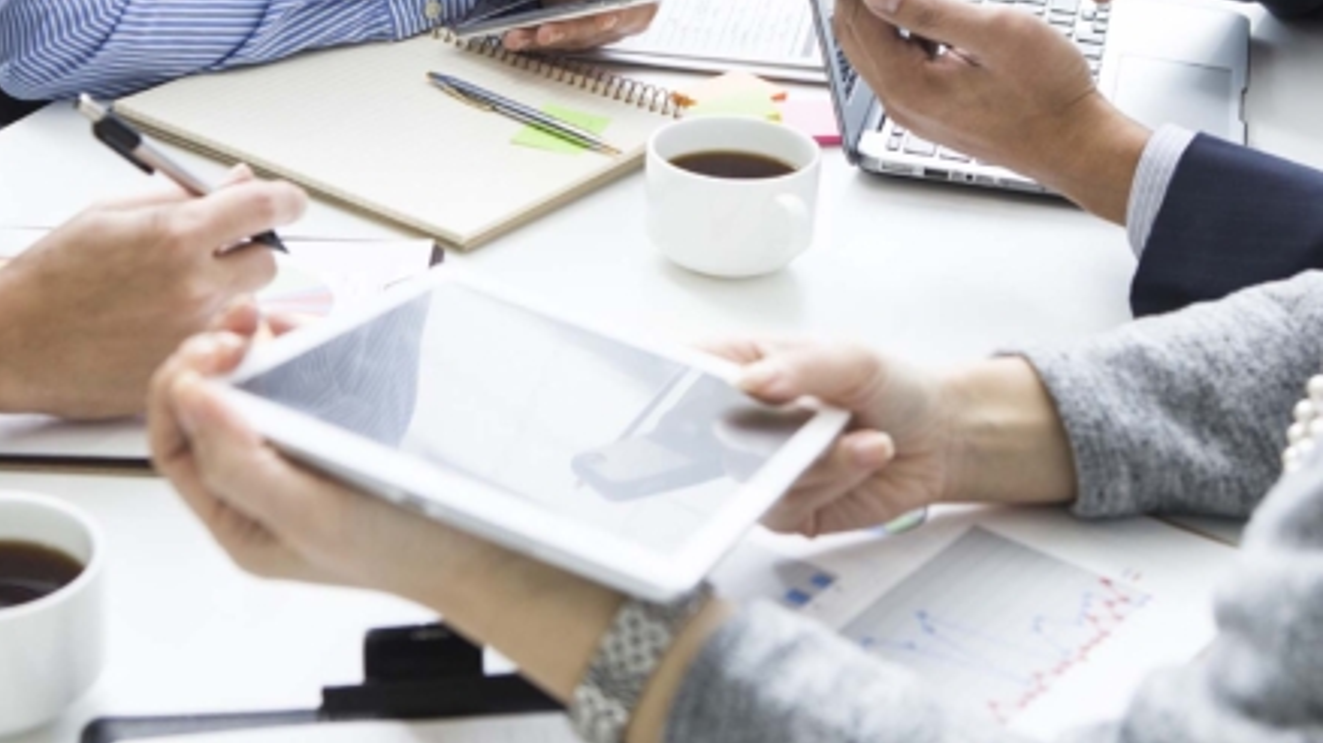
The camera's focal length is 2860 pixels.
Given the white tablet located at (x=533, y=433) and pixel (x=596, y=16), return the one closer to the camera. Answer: the white tablet located at (x=533, y=433)
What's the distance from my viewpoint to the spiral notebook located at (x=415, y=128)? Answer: 4.5 feet
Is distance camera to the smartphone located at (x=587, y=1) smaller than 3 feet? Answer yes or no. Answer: no
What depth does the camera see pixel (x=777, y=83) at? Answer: 4.8 feet
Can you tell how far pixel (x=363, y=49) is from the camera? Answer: 4.7 feet
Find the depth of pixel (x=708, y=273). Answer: 4.1 feet
